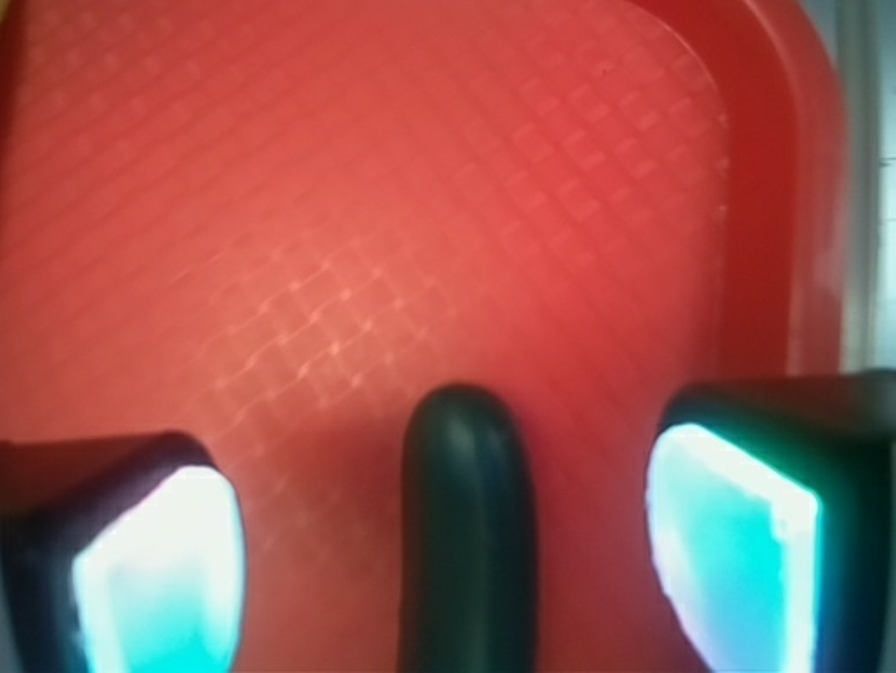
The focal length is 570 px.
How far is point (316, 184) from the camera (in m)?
0.132
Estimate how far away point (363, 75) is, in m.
0.137
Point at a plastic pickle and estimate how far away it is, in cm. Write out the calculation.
Pixel: (468, 528)
Edges: (404, 529), (534, 529)
Span in pixels = 534 − 404 = 130 px
True span ≈ 2.3 cm
Distance = focal length × true span ÷ span in pixels = 570 × 2.3 ÷ 130 = 10.1 cm
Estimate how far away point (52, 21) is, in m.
0.145
